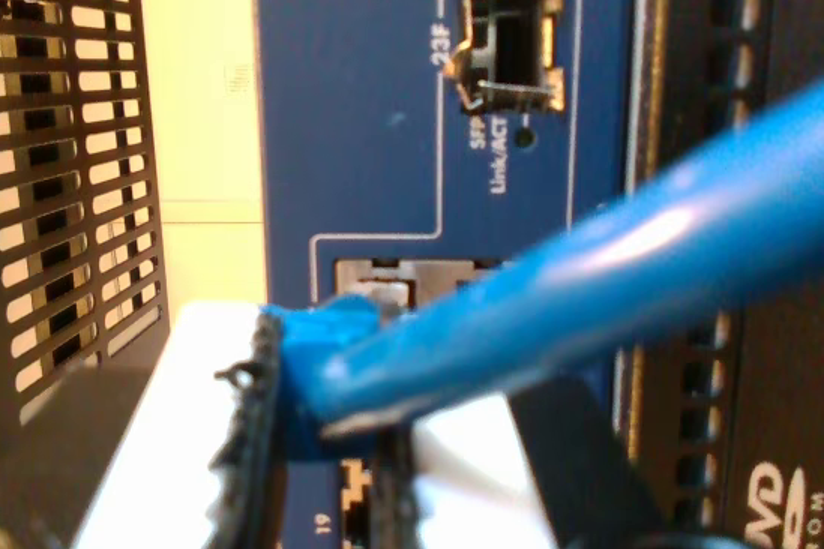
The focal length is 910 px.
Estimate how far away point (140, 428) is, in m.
0.08
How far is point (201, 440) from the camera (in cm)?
8.2
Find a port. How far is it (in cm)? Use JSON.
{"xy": [502, 68], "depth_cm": 11.1}
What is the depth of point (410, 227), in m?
0.12
